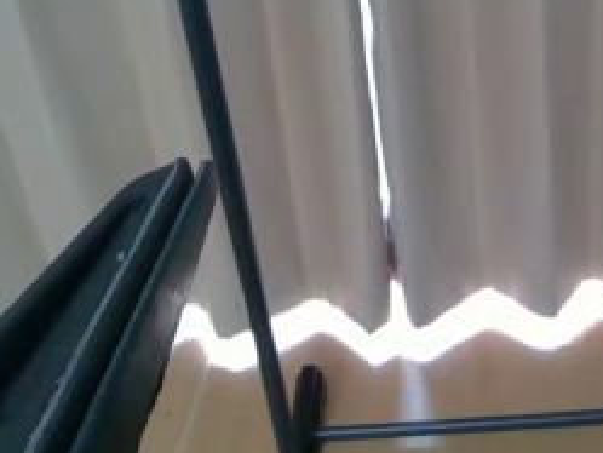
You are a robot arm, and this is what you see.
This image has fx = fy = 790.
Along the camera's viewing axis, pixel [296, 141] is 41.2 in out.
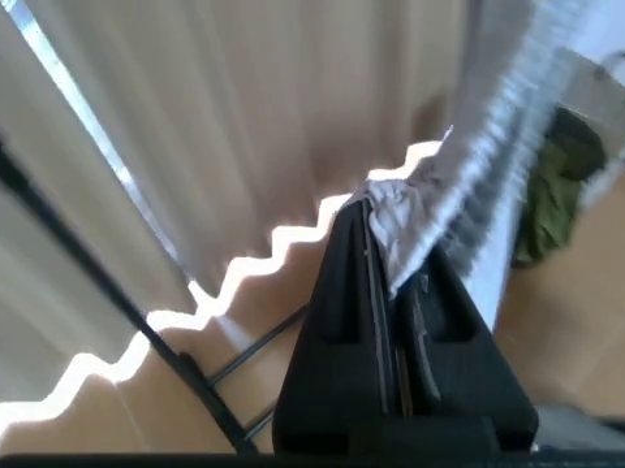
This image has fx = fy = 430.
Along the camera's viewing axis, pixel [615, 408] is 35.7 in out.
